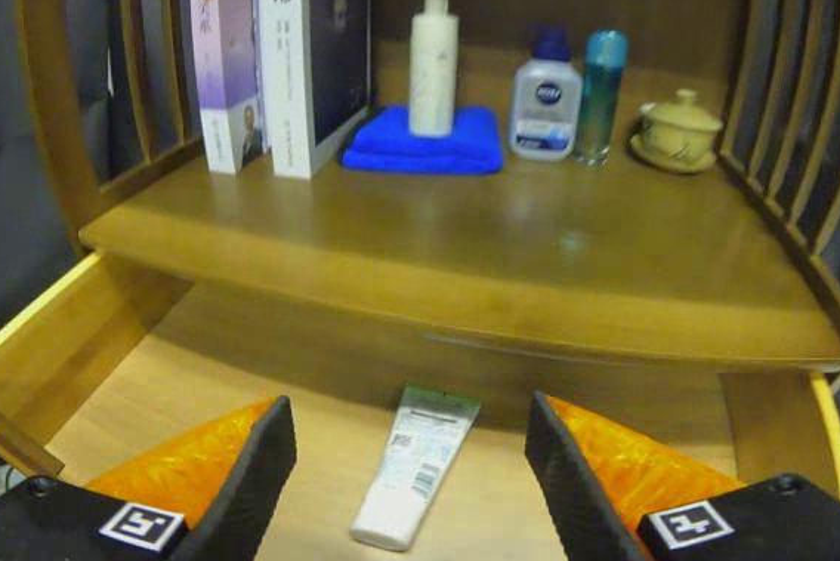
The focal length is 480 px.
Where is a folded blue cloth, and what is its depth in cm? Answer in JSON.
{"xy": [423, 145], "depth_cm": 39.8}
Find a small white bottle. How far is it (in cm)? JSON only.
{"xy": [544, 99], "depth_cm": 40.0}
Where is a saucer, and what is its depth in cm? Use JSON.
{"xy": [673, 165], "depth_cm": 40.7}
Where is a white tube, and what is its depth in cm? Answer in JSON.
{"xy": [416, 467], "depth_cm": 24.0}
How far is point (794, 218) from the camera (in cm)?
29.1
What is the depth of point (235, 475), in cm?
8.9
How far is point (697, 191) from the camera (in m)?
0.383
